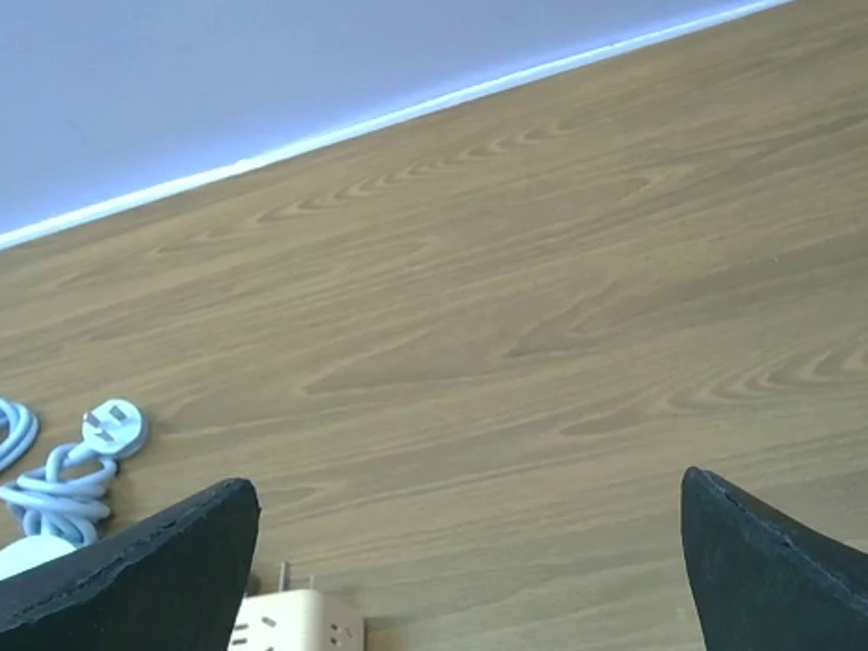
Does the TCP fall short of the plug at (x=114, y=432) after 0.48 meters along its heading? no
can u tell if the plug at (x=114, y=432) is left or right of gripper left
